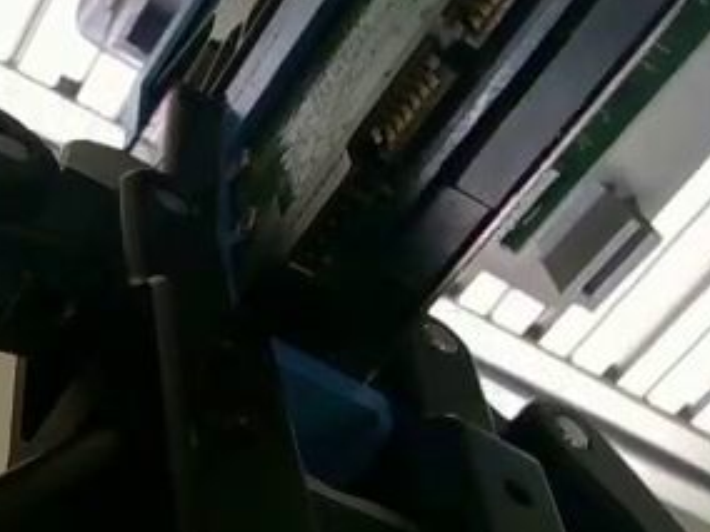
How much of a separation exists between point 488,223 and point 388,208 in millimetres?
12

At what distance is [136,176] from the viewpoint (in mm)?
121

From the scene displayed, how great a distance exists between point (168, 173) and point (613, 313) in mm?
288

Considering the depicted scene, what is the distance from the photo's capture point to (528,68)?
4.49 inches

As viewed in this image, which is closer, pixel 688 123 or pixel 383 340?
pixel 383 340

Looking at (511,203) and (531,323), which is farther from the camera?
(531,323)

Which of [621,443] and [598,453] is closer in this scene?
[598,453]

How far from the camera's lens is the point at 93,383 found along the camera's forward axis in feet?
0.317

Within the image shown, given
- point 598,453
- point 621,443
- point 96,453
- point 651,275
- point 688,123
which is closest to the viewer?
point 96,453

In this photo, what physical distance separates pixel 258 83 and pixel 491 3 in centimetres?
4.6

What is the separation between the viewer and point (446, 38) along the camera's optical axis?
0.115 metres

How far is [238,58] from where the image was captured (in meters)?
0.166

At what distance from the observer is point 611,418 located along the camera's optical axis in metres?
0.418

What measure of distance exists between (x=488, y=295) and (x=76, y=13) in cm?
18.1

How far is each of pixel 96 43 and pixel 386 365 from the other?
0.212 m

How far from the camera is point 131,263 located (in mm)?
108

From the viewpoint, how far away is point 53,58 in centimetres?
31.1

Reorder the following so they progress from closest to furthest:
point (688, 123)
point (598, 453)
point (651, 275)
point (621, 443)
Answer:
point (598, 453) → point (688, 123) → point (651, 275) → point (621, 443)

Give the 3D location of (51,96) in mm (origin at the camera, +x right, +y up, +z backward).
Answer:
(-101, 56, -317)

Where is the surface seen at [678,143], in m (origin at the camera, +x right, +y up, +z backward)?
(0.106, 0.041, -0.345)

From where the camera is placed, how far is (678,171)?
0.351 meters

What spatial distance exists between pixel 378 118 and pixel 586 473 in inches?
1.83

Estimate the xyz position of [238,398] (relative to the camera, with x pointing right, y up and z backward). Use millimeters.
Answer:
(-11, -12, -89)
